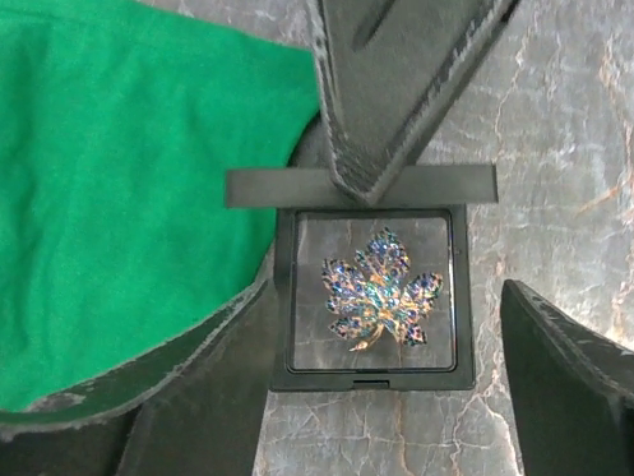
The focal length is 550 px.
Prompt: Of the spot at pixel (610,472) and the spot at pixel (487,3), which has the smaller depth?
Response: The spot at pixel (610,472)

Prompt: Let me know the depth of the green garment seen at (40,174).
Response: Approx. 26.8 cm

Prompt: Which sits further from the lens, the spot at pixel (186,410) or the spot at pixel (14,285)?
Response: The spot at pixel (14,285)

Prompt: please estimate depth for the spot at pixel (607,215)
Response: Approx. 21.3 cm

